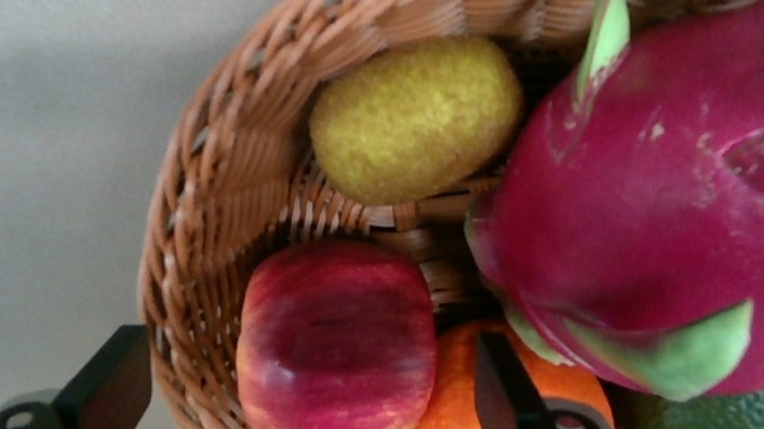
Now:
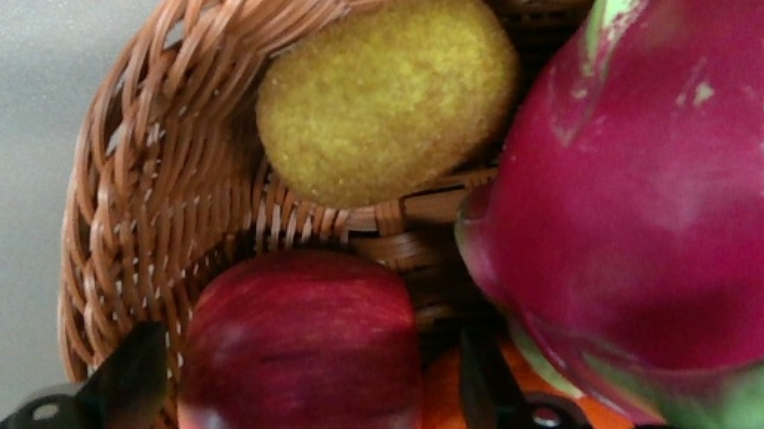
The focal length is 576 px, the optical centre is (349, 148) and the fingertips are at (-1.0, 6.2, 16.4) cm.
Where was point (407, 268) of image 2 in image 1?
[419, 259]
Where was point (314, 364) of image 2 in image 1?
[353, 329]
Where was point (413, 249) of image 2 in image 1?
[424, 243]
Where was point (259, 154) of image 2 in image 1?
[299, 159]
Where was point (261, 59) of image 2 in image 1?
[316, 82]
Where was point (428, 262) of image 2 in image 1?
[435, 255]
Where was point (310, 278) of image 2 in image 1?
[348, 261]
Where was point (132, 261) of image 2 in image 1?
[200, 243]
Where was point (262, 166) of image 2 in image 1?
[300, 168]
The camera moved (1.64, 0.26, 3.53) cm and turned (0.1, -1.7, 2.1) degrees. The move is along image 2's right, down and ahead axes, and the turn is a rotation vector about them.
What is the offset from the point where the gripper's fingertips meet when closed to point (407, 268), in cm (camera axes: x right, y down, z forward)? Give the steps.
Match in image 1: (419, 259)
Lens distortion: small
Without the rotation = (419, 259) rotated by (-0.1, 1.7, -2.1) degrees = (440, 258)
Disparity in x = 440 − 407 = 33 px
Pixels from centre = 440 − 349 = 91 px
Depth = (focal length × move right − pixels from centre × move ahead) / disparity = (576 × 1.64 − 91 × 3.53) / 33 = (944.64 − 321.23) / 33 = 623.41 / 33 = 18.9 cm
Right of the camera = (x − centre x) × depth / focal length = (407 − 349) × 18.9 / 576 = 1.9 cm
Down from the camera = (y − centre y) × depth / focal length = (268 − 148) × 18.9 / 576 = 3.9 cm
From the fingertips = (right, down, depth) − fingertips = (1.9, 3.9, 18.9) − (-1.0, 6.2, 16.4) = (2.9, -2.3, 2.5) cm
Between the fingers? no
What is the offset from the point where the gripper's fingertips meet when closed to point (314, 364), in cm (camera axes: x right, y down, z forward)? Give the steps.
Match in image 1: (353, 329)
Lens distortion: small
Without the rotation = (353, 329) rotated by (-0.1, 1.7, -2.1) degrees = (377, 330)
Disparity in x = 377 − 314 = 63 px
Pixels from centre = 377 − 349 = 28 px
Depth = (focal length × move right − pixels from centre × move ahead) / disparity = (576 × 1.64 − 28 × 3.53) / 63 = (944.64 − 98.84) / 63 = 845.8 / 63 = 13.4 cm
Right of the camera = (x − centre x) × depth / focal length = (314 − 349) × 13.4 / 576 = -0.8 cm
Down from the camera = (y − centre y) × depth / focal length = (364 − 148) × 13.4 / 576 = 5.0 cm
From the fingertips = (right, down, depth) − fingertips = (-0.8, 5.0, 13.4) − (-1.0, 6.2, 16.4) = (0.2, -1.2, -3.0) cm
Between the fingers? maybe
